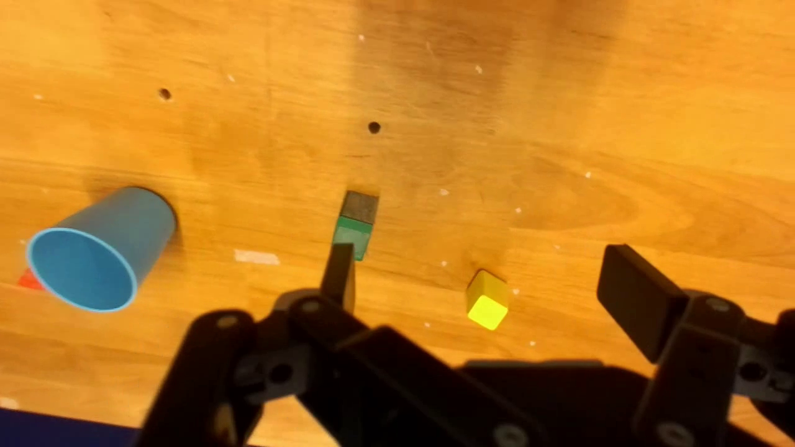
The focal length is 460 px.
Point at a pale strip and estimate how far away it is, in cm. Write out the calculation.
Location: (256, 256)
Edge pixels: (234, 255), (279, 260)
Size in pixels = sqrt((279 - 234)^2 + (260 - 255)^2) = 45 px
Real size: about 4.2 cm
Depth = focal length * real size / size in pixels = 460 * 4.2 / 45 = 42.9 cm
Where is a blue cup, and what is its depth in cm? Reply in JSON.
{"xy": [115, 242], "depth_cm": 32.3}
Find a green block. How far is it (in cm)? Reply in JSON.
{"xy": [356, 226], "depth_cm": 35.7}
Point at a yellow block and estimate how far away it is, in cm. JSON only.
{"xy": [487, 301], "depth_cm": 38.5}
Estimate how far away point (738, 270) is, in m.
0.389
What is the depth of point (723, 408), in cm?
7.4
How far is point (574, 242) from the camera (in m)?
0.387
